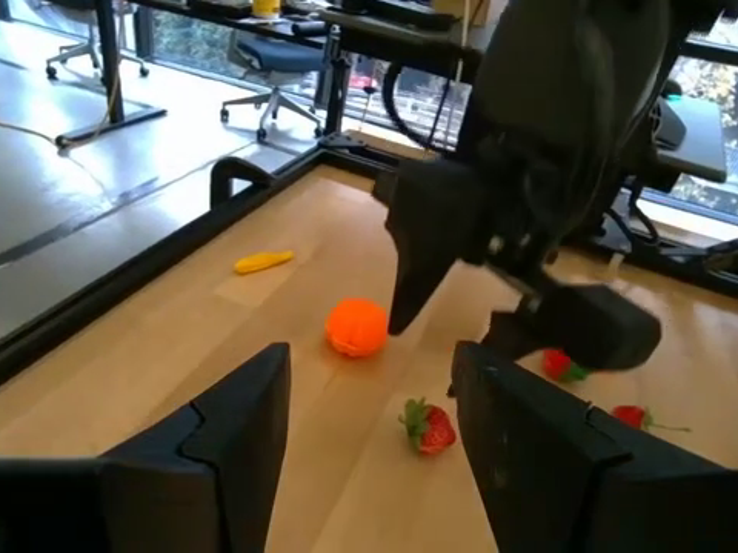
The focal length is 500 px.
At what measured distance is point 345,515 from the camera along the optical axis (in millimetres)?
299

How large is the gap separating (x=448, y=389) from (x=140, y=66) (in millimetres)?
3741

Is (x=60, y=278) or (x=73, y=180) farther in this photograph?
(x=73, y=180)

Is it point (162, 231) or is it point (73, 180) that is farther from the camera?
point (73, 180)

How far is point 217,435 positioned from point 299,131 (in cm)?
312.7

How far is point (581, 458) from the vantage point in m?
0.07

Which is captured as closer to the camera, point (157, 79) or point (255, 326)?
point (255, 326)

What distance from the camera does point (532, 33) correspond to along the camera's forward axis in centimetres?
19.7

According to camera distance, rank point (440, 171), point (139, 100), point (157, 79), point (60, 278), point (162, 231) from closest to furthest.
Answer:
point (440, 171) < point (60, 278) < point (162, 231) < point (139, 100) < point (157, 79)

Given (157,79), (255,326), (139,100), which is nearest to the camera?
(255,326)

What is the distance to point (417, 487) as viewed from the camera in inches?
12.82

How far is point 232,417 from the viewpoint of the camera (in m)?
0.07

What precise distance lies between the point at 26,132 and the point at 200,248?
2.56 meters

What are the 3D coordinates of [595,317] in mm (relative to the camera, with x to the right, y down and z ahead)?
(107, 19, 244)

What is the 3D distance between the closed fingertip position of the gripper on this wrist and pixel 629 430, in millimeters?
52

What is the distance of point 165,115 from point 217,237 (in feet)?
9.06

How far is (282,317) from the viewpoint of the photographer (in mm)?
436

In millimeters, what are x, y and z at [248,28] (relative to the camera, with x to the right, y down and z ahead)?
(-438, -897, 1769)

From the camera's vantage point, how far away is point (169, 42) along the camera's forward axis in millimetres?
3293

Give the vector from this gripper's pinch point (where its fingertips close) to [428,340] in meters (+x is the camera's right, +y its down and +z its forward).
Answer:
(0.051, 0.037, 0.339)

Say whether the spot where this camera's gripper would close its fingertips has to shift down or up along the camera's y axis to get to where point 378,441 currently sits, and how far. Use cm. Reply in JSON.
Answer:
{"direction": "down", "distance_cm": 9.6}

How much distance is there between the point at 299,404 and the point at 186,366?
9.1cm

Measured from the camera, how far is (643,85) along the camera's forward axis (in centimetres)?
18.6

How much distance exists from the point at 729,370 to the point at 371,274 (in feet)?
1.16

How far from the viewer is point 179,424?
0.07 meters

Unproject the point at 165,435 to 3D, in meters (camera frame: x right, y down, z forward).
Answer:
(-0.027, 0.021, 0.063)

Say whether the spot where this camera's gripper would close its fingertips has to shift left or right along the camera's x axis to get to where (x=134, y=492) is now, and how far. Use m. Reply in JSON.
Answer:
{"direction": "left", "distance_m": 0.018}
